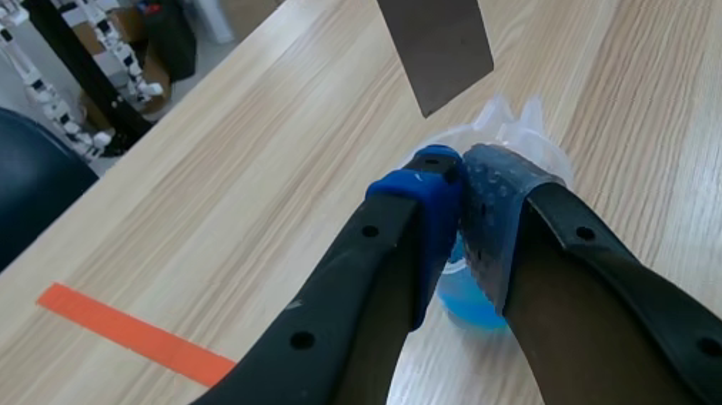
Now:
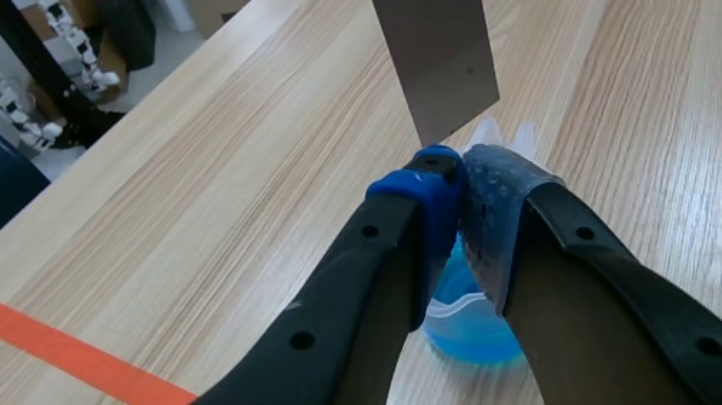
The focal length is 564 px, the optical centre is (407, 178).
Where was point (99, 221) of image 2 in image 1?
[144, 209]
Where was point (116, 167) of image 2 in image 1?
[158, 161]
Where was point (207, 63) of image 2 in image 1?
[241, 63]
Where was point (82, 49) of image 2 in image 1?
[128, 62]
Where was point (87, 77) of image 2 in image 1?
[133, 89]
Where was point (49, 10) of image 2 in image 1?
[97, 26]
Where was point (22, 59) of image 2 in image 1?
[73, 73]
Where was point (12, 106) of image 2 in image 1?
[65, 117]
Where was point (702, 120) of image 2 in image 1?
[716, 98]
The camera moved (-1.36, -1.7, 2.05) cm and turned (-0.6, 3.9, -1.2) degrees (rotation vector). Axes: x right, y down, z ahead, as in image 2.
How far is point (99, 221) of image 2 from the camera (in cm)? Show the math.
Match in image 1: (144, 209)
Lens distortion: small
With the camera's turn undone = (144, 209) rotated by (0.6, -3.9, 1.2) degrees = (95, 198)
Parallax in y = 198 − 221 = -23 px
Pixels from centre = 198 − 178 = 20 px
Depth = (focal length × move down − pixels from centre × move ahead) ÷ parallax = (564 × (-1.7) − 20 × 2.05) ÷ (-23) = (-958.8 − 41) ÷ (-23) = -999.8 ÷ (-23) = 43.5 cm
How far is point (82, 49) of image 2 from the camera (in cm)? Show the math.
Match in image 1: (128, 62)
Lens distortion: small
With the camera's turn undone = (128, 62) rotated by (0.6, -3.9, 1.2) degrees = (80, 45)
Parallax in y = 45 − 49 = -4 px, too small to triangulate
Estimated depth ≈ 190.8 cm
